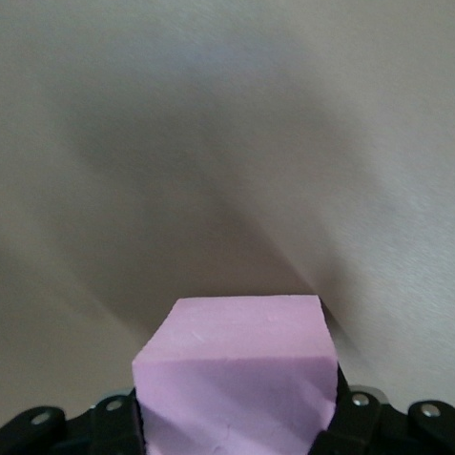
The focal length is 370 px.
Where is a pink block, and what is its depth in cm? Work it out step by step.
Position in the image: (237, 373)
Opposite edges: (134, 375), (336, 375)
Span in the image = 336 - 134 = 202 px
Physical span ≈ 6.2 cm
Distance = focal length * physical span / span in the image = 370 * 6.2 / 202 = 11.4 cm
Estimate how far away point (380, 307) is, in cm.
16.8
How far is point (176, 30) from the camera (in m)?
0.158
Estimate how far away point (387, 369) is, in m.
0.173
